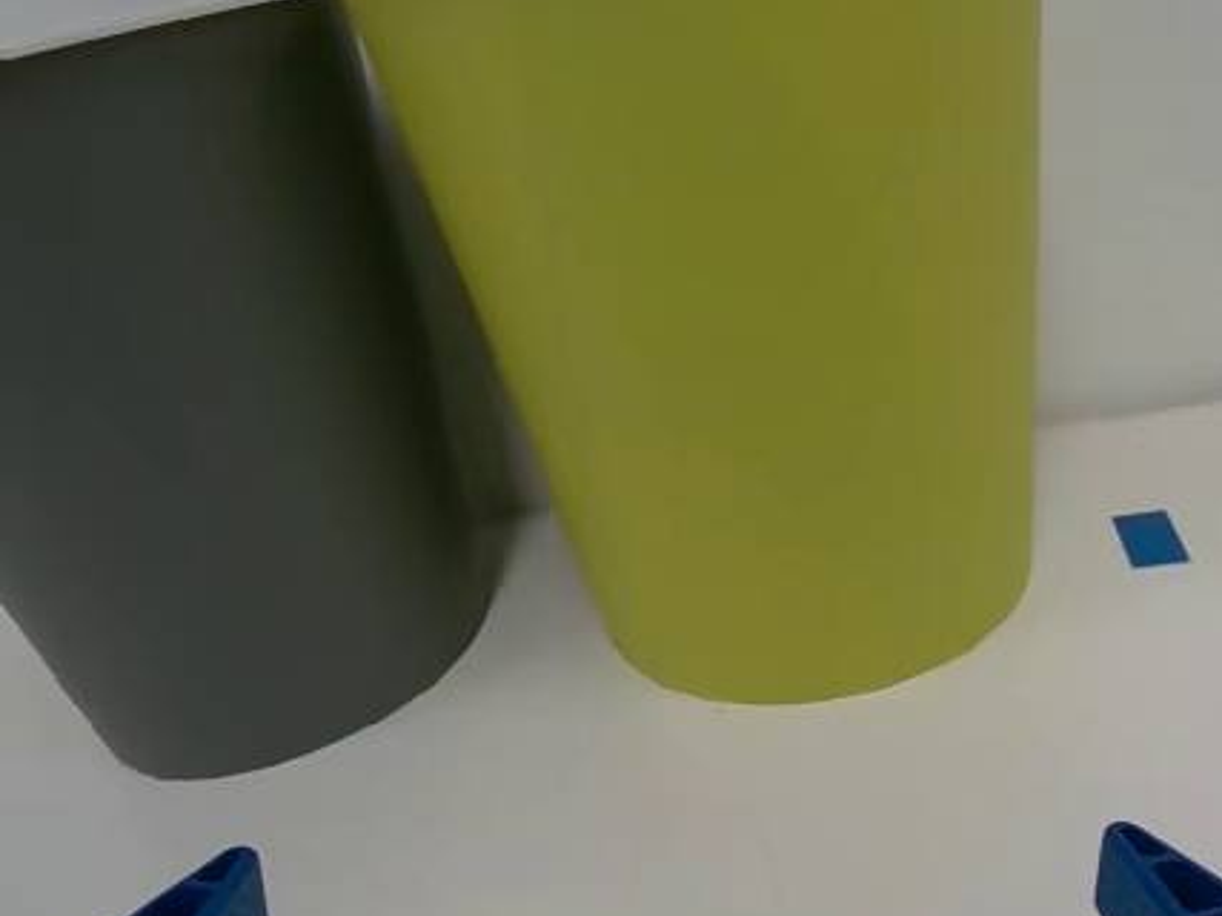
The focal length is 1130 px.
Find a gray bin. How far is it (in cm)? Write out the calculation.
Position in the image: (233, 430)
Endpoints: (100, 44), (293, 754)
Apparent span = √((293 − 100)² + (754 − 44)²) = 736 px
Real span ≈ 22.5 cm
Distance = focal length × real span / apparent span = 1130 × 22.5 / 736 = 34.5 cm
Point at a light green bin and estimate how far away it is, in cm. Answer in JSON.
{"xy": [776, 259], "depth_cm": 27.7}
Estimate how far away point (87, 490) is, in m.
0.326
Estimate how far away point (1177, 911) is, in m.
0.126
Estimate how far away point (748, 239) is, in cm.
27.4
